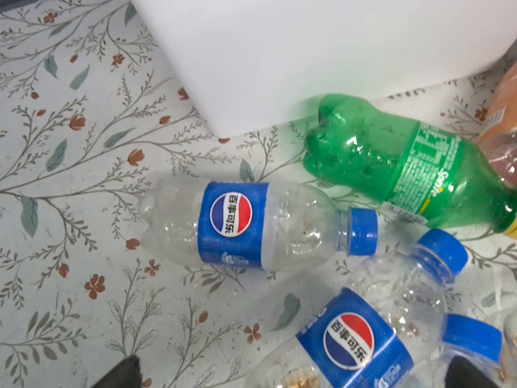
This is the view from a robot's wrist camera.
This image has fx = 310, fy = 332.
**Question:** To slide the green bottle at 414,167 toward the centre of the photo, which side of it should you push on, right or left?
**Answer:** right

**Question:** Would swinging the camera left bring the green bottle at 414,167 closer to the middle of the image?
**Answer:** no

